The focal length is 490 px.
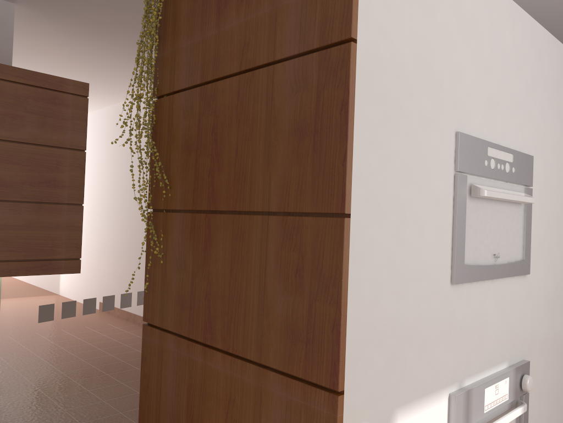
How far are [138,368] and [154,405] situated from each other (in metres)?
2.26

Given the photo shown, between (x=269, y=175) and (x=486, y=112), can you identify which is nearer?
(x=269, y=175)

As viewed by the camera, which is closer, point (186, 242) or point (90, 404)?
point (186, 242)

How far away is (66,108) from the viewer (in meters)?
2.99

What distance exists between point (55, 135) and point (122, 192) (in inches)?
108

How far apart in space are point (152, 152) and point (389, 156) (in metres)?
0.83

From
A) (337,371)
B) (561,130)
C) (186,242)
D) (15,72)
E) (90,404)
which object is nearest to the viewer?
(337,371)

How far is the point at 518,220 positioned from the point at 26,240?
2.59m

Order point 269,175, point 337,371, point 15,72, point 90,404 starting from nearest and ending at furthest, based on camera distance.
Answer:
point 337,371
point 269,175
point 15,72
point 90,404

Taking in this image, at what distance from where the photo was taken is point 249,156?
53.1 inches

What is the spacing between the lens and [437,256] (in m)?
1.40

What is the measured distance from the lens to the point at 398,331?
1258 mm

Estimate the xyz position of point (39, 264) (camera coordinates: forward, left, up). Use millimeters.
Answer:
(2895, 1438, -312)

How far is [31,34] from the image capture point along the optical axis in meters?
3.67

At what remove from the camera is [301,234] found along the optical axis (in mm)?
1197

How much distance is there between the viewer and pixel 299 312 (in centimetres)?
119

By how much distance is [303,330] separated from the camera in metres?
1.18

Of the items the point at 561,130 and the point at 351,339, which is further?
the point at 561,130

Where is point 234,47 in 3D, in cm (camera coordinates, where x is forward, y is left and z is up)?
(142, 14, 48)

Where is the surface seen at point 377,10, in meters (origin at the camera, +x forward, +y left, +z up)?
(1.18, -0.23, 0.48)

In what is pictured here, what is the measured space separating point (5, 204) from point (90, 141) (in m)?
3.80

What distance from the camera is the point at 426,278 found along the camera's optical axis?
1.35m

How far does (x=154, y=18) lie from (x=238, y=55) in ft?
1.48
